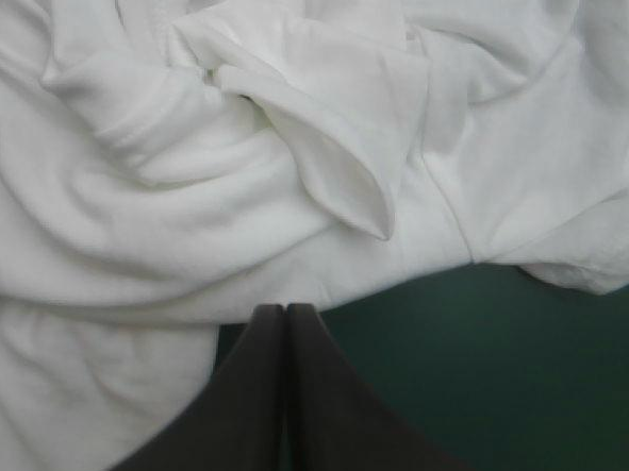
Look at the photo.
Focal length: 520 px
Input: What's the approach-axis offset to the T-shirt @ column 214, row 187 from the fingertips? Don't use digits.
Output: Fifty-eight millimetres
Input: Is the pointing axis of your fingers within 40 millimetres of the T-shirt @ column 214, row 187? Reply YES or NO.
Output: YES
